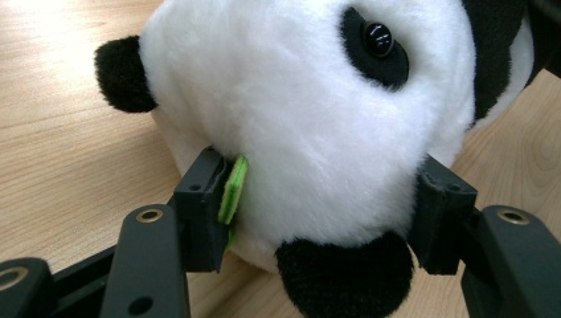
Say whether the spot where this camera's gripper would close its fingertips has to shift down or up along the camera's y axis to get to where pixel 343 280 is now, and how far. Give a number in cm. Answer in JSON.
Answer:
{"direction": "down", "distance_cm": 2.6}

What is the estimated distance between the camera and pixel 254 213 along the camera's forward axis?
8.1 cm

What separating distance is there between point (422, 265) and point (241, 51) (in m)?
0.077

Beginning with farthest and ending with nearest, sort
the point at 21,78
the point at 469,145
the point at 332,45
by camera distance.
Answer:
the point at 469,145, the point at 21,78, the point at 332,45

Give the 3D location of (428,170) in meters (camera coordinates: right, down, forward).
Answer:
(0.041, 0.003, 0.079)

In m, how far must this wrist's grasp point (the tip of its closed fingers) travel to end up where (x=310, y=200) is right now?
0.032

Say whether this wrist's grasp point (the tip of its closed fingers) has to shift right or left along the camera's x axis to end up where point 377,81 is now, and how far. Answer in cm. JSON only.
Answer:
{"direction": "right", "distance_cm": 1.9}

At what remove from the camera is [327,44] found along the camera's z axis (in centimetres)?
7.9

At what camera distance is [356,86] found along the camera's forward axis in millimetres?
80

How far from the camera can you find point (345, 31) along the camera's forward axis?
0.265ft

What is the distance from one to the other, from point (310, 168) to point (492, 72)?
7.9 cm

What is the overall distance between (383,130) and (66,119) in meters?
0.147

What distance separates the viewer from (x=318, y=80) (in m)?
0.079

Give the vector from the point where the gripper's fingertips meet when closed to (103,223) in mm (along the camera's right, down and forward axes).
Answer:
(-82, 19, 3)

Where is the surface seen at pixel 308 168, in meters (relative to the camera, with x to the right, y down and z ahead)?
(0.008, 0.003, 0.081)

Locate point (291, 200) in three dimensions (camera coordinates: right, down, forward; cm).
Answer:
(0.3, 1.2, 8.3)

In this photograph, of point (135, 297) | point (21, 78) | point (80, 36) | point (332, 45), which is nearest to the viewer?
point (135, 297)

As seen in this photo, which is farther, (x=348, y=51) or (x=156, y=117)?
(x=156, y=117)

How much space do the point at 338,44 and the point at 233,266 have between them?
0.095 m

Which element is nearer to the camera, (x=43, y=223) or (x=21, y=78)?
(x=43, y=223)

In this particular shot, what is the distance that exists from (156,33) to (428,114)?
9.7 cm

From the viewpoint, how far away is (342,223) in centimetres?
8.2

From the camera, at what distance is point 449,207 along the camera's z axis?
6.9 cm

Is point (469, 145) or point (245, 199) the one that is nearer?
point (245, 199)

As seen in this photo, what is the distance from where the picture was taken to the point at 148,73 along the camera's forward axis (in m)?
0.110

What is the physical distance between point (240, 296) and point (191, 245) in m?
0.053

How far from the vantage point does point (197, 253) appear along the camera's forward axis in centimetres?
7.5
